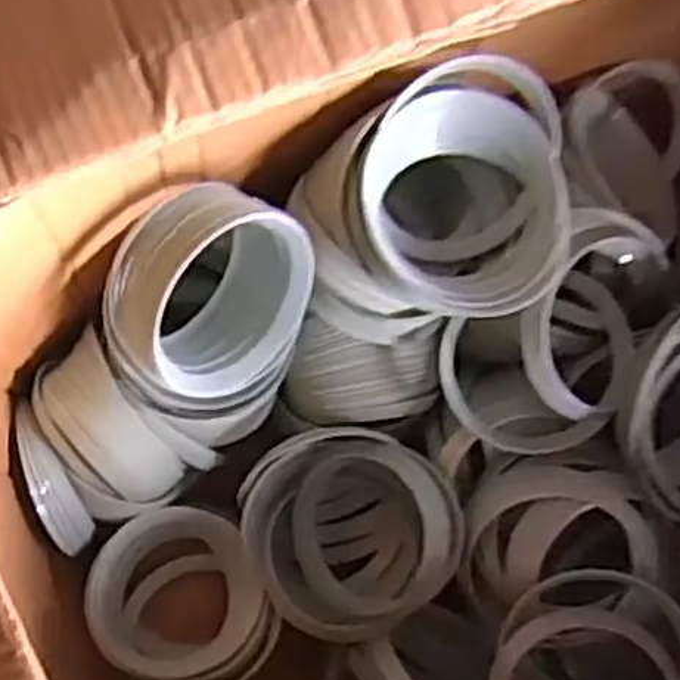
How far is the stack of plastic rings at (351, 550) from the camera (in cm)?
64.0
